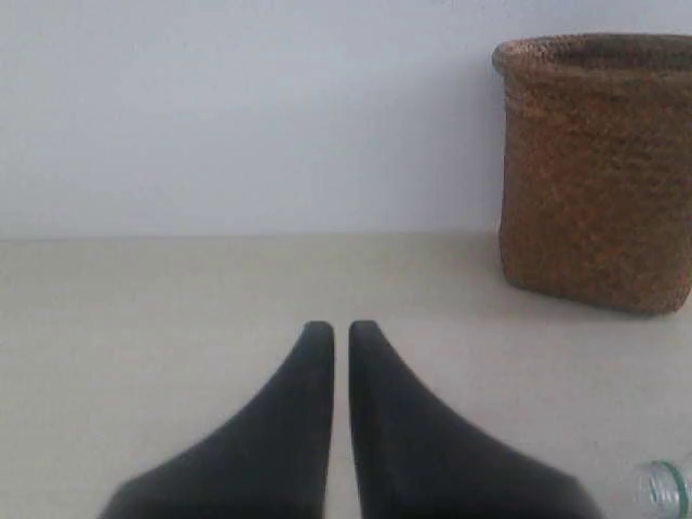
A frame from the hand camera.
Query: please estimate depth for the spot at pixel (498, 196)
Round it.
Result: 27 inches
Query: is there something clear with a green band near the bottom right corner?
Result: yes, a clear object with a green band is partly in view there.
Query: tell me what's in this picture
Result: a pale surface against a plain light wall, with a brown basket on the right, part of a clear object with a green band at the lower right, and two dark gripper fingers in front.
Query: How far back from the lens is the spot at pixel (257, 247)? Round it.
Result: 26 inches
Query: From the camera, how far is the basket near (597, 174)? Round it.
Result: 18 inches
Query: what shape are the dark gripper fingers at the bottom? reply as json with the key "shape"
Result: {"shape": "tapered, narrow at the top and wider toward the bottom"}
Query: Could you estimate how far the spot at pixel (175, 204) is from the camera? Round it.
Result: 27 inches
